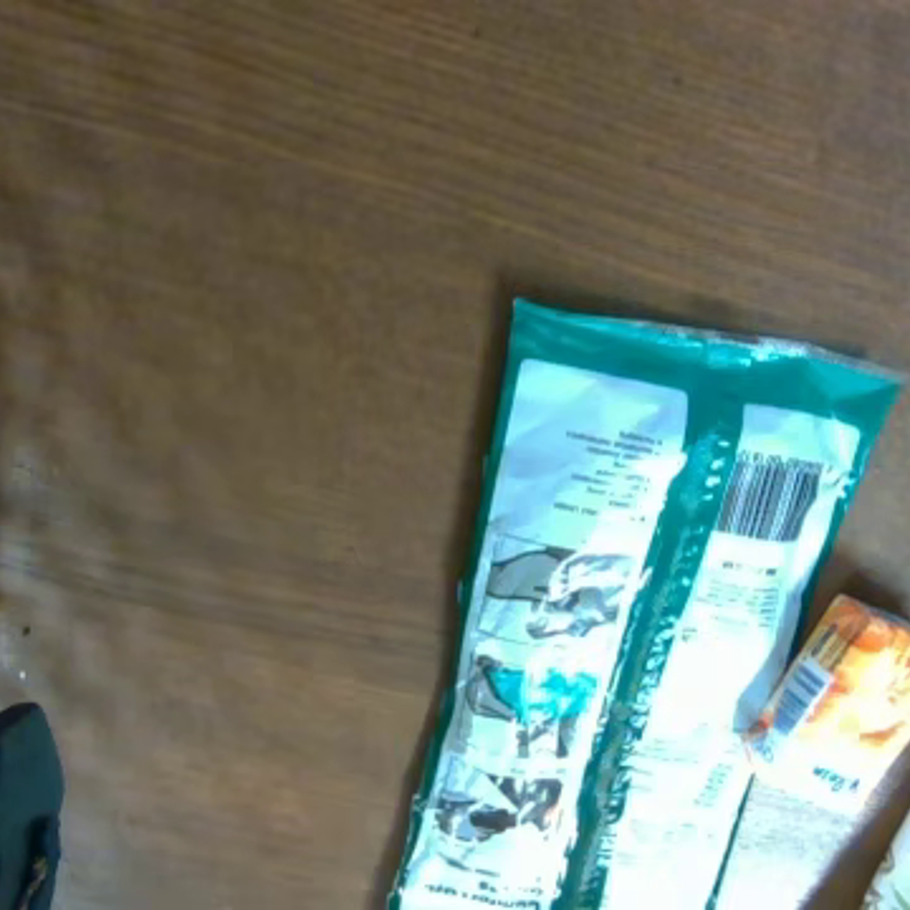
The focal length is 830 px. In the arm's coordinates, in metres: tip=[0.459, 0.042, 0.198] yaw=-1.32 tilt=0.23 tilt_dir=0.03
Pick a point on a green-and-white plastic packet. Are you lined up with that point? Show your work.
Green-and-white plastic packet: at (681, 438)
Spot straight below the gripper: (448, 423)
Offset right in the image: about 0.080 m
Offset up in the image: about -0.002 m
Image right, in the arm's axes = (cos(yaw), sin(yaw)) = (cos(-1.32), sin(-1.32)) = (0.248, -0.969)
Image up, in the arm's axes = (-sin(yaw), cos(yaw)) = (0.969, 0.248)
Move = offset right * image right + offset up * image up = 0.080 * (0.248, -0.969) + (-0.002) * (0.969, 0.248) = (0.018, -0.078) m
Goal = tip + move = (0.459, 0.042) + (0.018, -0.078) = (0.477, -0.036) m
Distance to move = sqrt(0.018^2 + (-0.078)^2) = 0.080 m
Lined up (within 0.02 m)? 0.080 >= 0.02, so no
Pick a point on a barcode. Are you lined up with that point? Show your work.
Barcode: at (769, 496)
Spot straight below the gripper: (448, 423)
Offset right in the image: about 0.114 m
Offset up in the image: about -0.023 m
Image right, in the arm's axes = (cos(yaw), sin(yaw)) = (cos(-1.32), sin(-1.32)) = (0.248, -0.969)
Image up, in the arm's axes = (-sin(yaw), cos(yaw)) = (0.969, 0.248)
Move = offset right * image right + offset up * image up = 0.114 * (0.248, -0.969) + (-0.023) * (0.969, 0.248) = (0.006, -0.116) m
Goal = tip + move = (0.459, 0.042) + (0.006, -0.116) = (0.465, -0.074) m
Distance to move = sqrt(0.006^2 + (-0.116)^2) = 0.116 m
Lined up (within 0.02 m)? 0.116 >= 0.02, so no
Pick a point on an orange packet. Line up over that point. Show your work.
Orange packet: at (865, 683)
Spot straight below the gripper: (448, 423)
Offset right in the image: about 0.151 m
Offset up in the image: about -0.090 m
Image right, in the arm's axes = (cos(yaw), sin(yaw)) = (cos(-1.32), sin(-1.32)) = (0.248, -0.969)
Image up, in the arm's axes = (-sin(yaw), cos(yaw)) = (0.969, 0.248)
Move = offset right * image right + offset up * image up = 0.151 * (0.248, -0.969) + (-0.090) * (0.969, 0.248) = (-0.050, -0.169) m
Goal = tip + move = (0.459, 0.042) + (-0.050, -0.169) = (0.409, -0.127) m
Distance to move = sqrt((-0.050)^2 + (-0.169)^2) = 0.176 m
Lined up before moving (within 0.02 m)? 0.176 >= 0.02, so no
